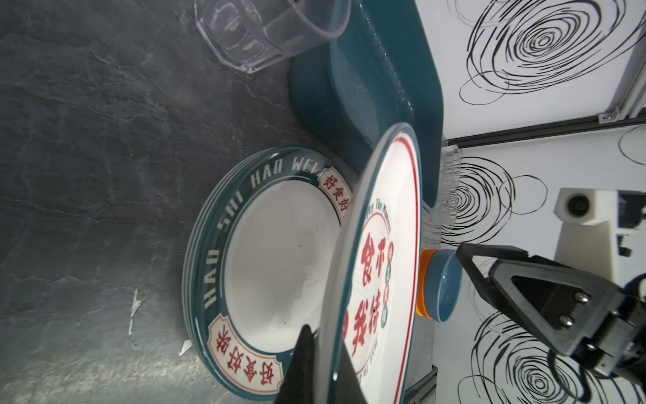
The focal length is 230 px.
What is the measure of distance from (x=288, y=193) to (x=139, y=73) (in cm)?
13.1

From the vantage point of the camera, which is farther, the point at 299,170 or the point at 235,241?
the point at 299,170

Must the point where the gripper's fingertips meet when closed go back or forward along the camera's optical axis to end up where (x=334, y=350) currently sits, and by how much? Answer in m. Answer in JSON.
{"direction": "back", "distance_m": 0.030}

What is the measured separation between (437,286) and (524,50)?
1.897 ft

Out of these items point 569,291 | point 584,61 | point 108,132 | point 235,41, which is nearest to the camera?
point 108,132

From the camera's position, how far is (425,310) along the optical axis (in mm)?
363

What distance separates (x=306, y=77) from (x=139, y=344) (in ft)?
0.739

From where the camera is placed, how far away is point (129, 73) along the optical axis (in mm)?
138

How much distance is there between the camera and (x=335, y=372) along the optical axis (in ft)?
0.213

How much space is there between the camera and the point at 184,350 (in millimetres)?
162

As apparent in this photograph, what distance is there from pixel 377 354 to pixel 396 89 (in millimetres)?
428

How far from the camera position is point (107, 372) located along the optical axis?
0.130 m

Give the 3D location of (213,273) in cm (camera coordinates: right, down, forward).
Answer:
(-7.2, 4.2, 15.0)

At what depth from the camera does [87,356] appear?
4.89 inches

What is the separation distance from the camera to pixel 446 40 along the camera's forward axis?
54.7 centimetres

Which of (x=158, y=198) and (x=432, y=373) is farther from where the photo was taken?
(x=432, y=373)

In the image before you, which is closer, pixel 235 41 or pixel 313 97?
pixel 235 41

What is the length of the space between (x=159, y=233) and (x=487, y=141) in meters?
0.973

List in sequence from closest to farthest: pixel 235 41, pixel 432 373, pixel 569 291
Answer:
1. pixel 235 41
2. pixel 569 291
3. pixel 432 373

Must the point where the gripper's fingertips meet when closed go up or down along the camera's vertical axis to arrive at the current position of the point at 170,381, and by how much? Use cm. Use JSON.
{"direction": "down", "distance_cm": 6.3}

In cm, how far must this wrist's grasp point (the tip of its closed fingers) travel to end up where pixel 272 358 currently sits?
12.9

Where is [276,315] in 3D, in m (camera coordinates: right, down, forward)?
(-0.042, 0.097, 0.211)

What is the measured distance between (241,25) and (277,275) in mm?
185

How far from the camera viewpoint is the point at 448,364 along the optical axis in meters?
0.684

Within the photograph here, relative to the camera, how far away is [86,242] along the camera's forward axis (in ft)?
0.407

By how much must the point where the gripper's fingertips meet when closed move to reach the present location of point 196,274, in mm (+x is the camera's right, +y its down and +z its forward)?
(-75, -12, 42)

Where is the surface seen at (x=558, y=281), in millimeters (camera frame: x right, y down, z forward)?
(197, 59, 186)
